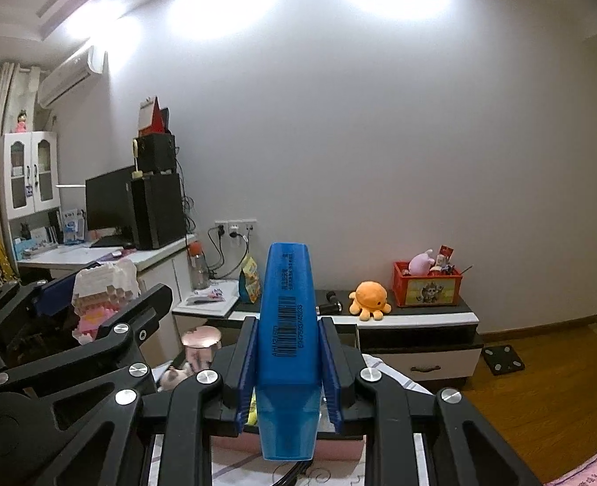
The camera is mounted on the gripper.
The distance from the camera to the black hair clip near (281, 481) comes out to 19.8 centimetres.
The distance separating the blue highlighter near (287, 330) and the spot at (82, 144) is roughly 227.7 centimetres.
The blue highlighter near (287, 330) is at a depth of 10.1 centimetres.
In camera coordinates, the spot at (377, 324) has a depth of 106.7 centimetres.
The spot at (95, 279) is at a depth of 11.6 centimetres.
The depth gap between the spot at (270, 274) and the farther spot at (199, 279) is 128.7 centimetres.
